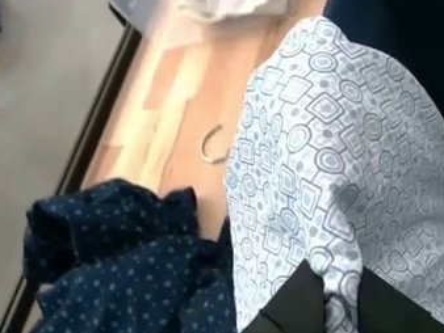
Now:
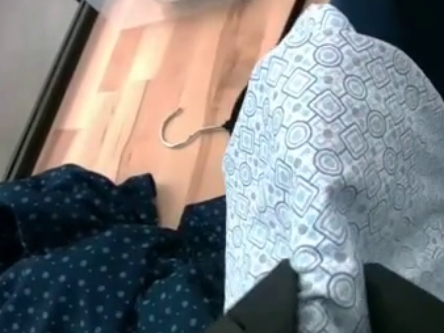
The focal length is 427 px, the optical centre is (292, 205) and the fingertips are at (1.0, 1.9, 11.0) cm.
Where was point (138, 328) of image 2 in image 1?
out of view
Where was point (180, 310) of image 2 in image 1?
[222, 318]
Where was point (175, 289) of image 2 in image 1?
[217, 298]
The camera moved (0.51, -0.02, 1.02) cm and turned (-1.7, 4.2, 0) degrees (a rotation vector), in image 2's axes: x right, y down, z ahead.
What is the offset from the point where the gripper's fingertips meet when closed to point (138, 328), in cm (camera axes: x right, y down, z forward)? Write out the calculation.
In image 1: out of view, so can't triangulate
Estimated depth ≈ 32.8 cm
Right of the camera ≈ -11.9 cm
Down from the camera ≈ 9.6 cm
Offset = (right, down, depth) - fingertips = (-11.9, 9.6, 32.8) - (1.0, 1.9, 11.0) = (-12.9, 7.7, 21.8) cm
Would closing now pinch that exact spot? no
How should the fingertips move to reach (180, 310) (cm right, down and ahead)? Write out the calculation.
In image 1: (222, 318)
Lens distortion: small
Corrected for the turn = (222, 318) rotated by (1.7, -4.2, 0) degrees = (190, 306)
Parallax in x = 190 - 180 = 10 px
Pixels from centre = 190 - 292 = -102 px
Depth = (focal length * move right - pixels from centre * move ahead) / parallax = (427 * 0.51 - (-102) * 1.02) / 10 = (217.77 - (-104.04)) / 10 = 321.81 / 10 = 32.2 cm
Right of the camera = (x - centre x) * depth / focal length = (180 - 292) * 32.2 / 427 = -8.4 cm
Down from the camera = (y - centre y) * depth / focal length = (310 - 205) * 32.2 / 427 = 7.9 cm
Offset = (right, down, depth) - fingertips = (-8.4, 7.9, 32.2) - (1.0, 1.9, 11.0) = (-9.4, 6.0, 21.2) cm
Would closing now pinch that exact spot? no
